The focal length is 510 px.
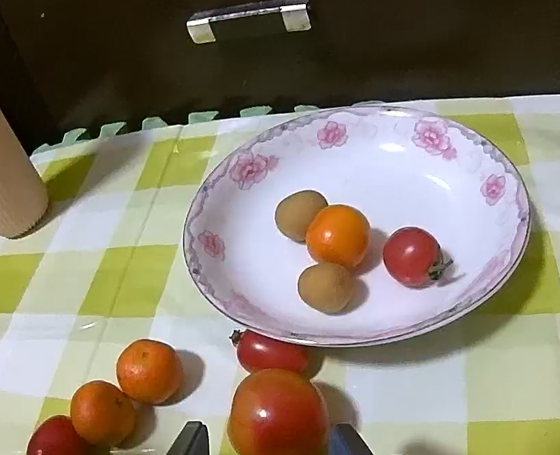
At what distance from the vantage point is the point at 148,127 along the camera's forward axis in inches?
17.12

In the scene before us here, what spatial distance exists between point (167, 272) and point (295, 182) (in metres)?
0.10

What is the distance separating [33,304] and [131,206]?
0.330ft

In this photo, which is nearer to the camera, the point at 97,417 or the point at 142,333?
the point at 97,417

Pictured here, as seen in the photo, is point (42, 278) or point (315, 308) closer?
point (315, 308)

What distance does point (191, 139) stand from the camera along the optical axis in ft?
1.32

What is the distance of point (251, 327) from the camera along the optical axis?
0.22 metres

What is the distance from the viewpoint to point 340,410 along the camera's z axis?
0.723 ft

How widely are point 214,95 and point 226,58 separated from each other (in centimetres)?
3.8

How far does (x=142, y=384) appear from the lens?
0.23 meters

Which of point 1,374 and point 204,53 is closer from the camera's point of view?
point 1,374

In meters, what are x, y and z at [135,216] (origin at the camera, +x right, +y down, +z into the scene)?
(-0.103, -0.009, 0.353)

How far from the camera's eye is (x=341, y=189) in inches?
12.38

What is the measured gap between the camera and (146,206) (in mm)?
358

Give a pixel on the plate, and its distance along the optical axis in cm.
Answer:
(501,281), 20.4 cm

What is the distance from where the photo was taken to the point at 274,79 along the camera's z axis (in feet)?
1.29

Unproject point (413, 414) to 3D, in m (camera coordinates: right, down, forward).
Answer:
(0.060, 0.082, 0.211)

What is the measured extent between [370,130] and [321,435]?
0.669 feet

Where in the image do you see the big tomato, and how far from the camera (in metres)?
[278, 419], 0.188 metres
